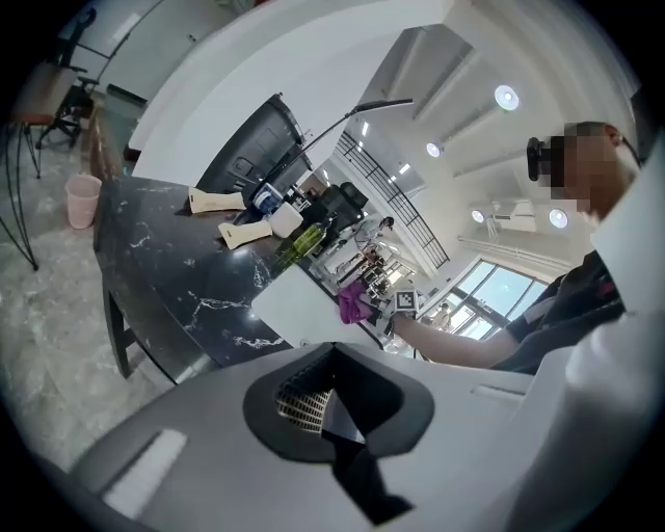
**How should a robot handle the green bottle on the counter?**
Grip it gently but firmly around the body and keep it upright so it doesn't slip or break.

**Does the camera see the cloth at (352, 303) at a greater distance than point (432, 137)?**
no

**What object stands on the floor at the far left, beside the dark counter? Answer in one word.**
Bin

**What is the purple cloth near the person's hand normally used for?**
Wiping surfaces clean

